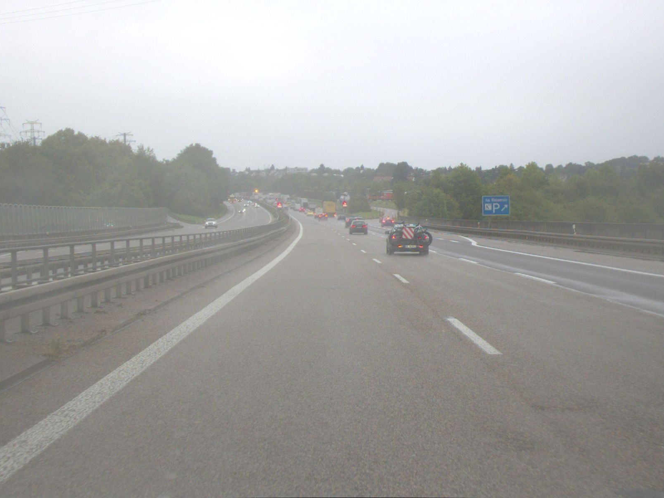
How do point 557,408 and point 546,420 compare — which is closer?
point 546,420

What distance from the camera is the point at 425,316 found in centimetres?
2252

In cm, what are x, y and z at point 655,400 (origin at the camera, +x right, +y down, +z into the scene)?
(277, 129, 1212)

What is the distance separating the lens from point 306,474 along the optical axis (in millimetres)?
8620

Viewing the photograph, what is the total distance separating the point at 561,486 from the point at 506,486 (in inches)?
13.3

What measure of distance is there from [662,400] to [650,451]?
2865 mm

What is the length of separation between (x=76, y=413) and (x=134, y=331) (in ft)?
26.0

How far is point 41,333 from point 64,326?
1271 millimetres

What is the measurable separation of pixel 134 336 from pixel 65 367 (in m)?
3.74

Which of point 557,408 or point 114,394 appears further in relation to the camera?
point 114,394

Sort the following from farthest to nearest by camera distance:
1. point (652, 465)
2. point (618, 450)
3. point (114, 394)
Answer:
point (114, 394) → point (618, 450) → point (652, 465)

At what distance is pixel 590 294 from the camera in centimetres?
2948

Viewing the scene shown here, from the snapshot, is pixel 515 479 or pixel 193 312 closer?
pixel 515 479

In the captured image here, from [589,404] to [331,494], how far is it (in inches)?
179

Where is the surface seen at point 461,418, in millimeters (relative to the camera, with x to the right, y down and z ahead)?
(1001, 1299, 10962)

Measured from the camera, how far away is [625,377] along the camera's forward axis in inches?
559

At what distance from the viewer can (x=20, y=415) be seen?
11.2 metres

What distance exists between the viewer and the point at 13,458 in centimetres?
914

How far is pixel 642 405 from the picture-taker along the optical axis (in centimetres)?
1184

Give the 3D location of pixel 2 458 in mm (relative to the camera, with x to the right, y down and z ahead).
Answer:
(-2118, 1338, 9177)

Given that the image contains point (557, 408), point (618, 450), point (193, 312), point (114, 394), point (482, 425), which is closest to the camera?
point (618, 450)

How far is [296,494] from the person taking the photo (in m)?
7.97

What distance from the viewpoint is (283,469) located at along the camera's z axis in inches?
347
